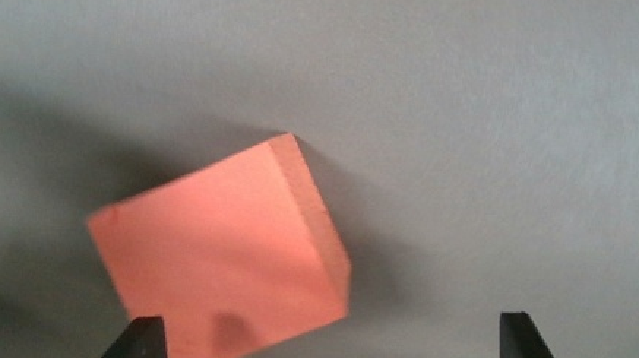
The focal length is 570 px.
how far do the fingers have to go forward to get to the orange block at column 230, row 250 0.9 centimetres
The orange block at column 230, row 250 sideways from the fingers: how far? 3.2 centimetres to the left
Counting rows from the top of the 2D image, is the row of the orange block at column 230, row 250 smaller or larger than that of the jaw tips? smaller
